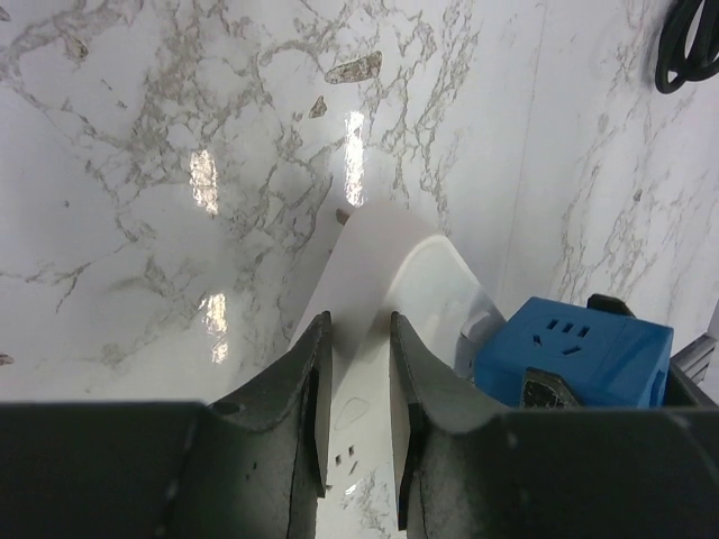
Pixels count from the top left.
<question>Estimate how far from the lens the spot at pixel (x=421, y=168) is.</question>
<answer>0.198 m</answer>
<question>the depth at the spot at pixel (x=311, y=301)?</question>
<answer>0.158 m</answer>
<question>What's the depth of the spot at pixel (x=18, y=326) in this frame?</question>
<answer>0.124 m</answer>
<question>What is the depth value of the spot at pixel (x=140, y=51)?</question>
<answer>0.121 m</answer>
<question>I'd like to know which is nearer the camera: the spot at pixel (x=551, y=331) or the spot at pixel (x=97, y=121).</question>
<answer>the spot at pixel (x=97, y=121)</answer>
